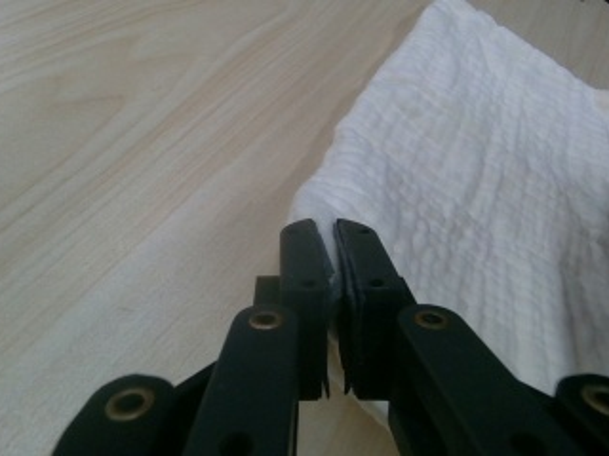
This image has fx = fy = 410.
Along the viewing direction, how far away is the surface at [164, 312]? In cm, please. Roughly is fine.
Approx. 12 centimetres

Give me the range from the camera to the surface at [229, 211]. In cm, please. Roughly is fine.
Approx. 15 centimetres

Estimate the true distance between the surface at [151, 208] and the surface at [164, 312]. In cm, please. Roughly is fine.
Approx. 4 centimetres

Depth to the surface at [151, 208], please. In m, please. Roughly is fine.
Approx. 0.14 metres

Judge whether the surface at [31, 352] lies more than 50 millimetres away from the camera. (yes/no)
Yes

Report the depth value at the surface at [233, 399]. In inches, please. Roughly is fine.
Approx. 2 inches

